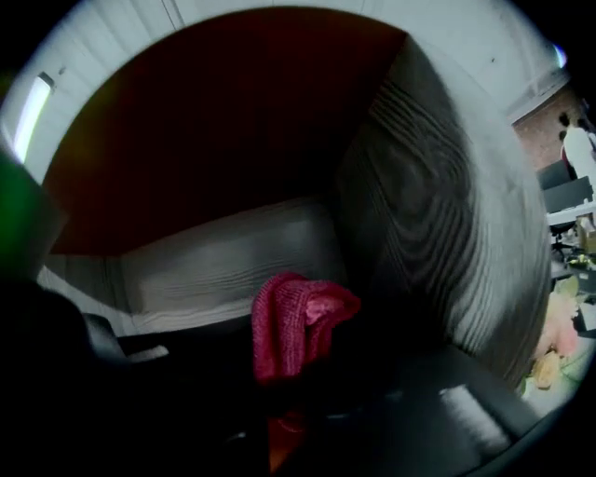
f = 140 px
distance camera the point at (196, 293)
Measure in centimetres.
11.9 centimetres
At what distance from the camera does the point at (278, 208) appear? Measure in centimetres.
13.5 centimetres
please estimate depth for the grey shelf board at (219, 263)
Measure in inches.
4.9 inches
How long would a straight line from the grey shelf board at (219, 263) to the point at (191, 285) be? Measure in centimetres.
4.2 centimetres
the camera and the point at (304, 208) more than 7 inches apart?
no
